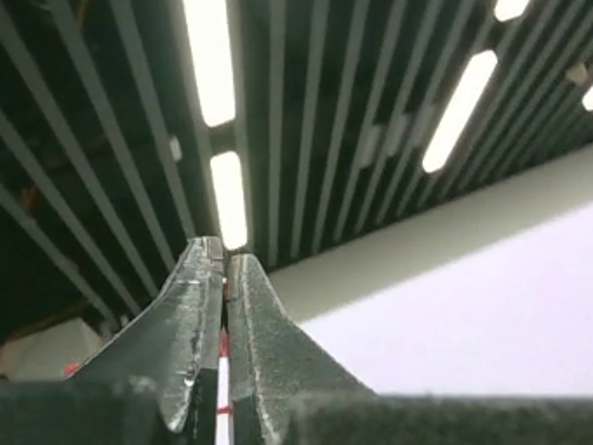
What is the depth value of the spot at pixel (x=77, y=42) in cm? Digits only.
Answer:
164
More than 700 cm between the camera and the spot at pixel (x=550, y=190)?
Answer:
Nope
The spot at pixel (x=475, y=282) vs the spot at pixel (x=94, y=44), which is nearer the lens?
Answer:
spot at pixel (x=475, y=282)
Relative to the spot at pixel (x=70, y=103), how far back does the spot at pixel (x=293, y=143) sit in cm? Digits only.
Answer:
43
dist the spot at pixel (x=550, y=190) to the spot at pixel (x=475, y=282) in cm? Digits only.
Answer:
229
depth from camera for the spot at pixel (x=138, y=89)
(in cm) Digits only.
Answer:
192
